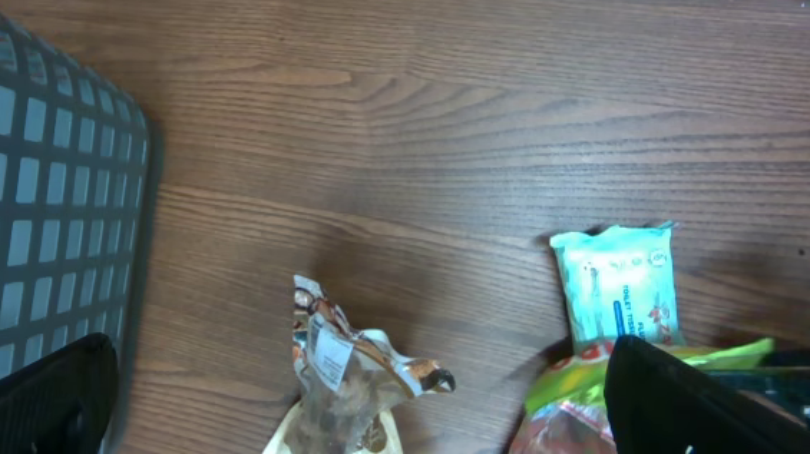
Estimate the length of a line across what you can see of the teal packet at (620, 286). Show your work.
Physical size ≈ 7.2 cm
Edges: (565, 291), (673, 283)
Size in pixels = √((673 - 565)² + (291 - 283)²) = 108 px
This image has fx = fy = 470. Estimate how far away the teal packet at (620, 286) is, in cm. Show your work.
Distance from the camera = focal length × physical size / size in pixels = 470 × 7.2 / 108 = 31.3 cm
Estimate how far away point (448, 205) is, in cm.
38.2
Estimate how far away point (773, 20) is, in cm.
34.7
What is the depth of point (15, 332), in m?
0.27
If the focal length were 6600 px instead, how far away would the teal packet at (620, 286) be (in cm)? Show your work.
Distance from the camera = focal length × physical size / size in pixels = 6600 × 7.2 / 108 = 440.0 cm
